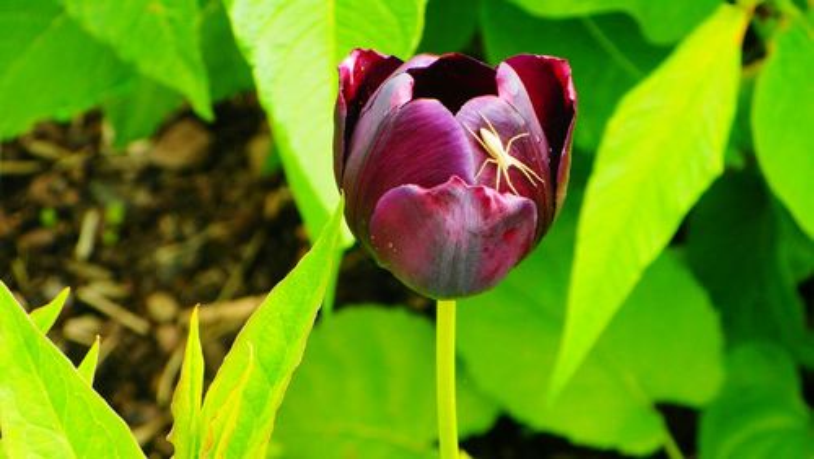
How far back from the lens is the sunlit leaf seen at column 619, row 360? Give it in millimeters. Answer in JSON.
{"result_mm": 781}

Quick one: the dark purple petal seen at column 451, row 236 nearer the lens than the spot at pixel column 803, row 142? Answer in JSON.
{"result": true}

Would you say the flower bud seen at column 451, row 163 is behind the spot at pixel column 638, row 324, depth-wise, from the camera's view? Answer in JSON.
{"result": false}

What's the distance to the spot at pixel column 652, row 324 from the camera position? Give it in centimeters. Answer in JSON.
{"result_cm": 78.2}

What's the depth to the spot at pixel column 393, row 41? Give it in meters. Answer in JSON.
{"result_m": 0.540}

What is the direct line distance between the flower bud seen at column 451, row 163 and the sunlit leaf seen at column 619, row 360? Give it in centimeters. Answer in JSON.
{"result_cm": 32.1}

